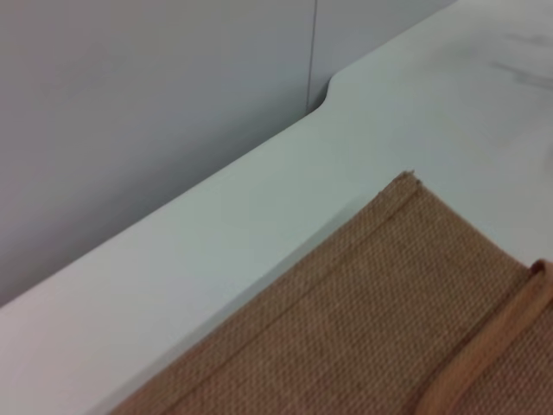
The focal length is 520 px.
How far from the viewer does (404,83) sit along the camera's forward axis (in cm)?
45.4

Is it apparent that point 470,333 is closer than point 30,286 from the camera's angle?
Yes

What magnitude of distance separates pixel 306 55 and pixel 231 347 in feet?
0.850

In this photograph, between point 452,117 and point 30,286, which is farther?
point 452,117

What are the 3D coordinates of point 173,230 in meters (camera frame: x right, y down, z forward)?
(-0.061, 0.013, 0.331)

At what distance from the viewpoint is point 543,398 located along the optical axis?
0.240 metres

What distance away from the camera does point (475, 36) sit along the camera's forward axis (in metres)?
0.515

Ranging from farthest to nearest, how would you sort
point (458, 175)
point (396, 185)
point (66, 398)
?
point (458, 175)
point (396, 185)
point (66, 398)

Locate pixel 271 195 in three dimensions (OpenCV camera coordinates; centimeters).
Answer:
(0.1, -0.9, 35.4)

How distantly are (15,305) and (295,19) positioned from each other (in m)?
0.265

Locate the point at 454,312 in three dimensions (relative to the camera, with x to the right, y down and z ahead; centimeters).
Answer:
(9.2, 5.1, 26.5)

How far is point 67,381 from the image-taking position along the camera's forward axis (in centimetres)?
25.9

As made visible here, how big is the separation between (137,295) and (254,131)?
17.5 cm

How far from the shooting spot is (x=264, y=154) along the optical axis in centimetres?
38.4

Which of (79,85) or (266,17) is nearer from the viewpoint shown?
(79,85)

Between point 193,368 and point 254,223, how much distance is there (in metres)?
0.121

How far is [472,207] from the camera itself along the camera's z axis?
0.348 metres

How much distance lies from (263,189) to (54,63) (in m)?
0.151

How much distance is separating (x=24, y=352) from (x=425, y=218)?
22.6 centimetres

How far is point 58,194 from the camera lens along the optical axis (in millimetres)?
307

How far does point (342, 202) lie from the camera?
34.9cm

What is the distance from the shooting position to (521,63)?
1.570 feet

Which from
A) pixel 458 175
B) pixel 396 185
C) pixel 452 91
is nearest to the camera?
pixel 396 185
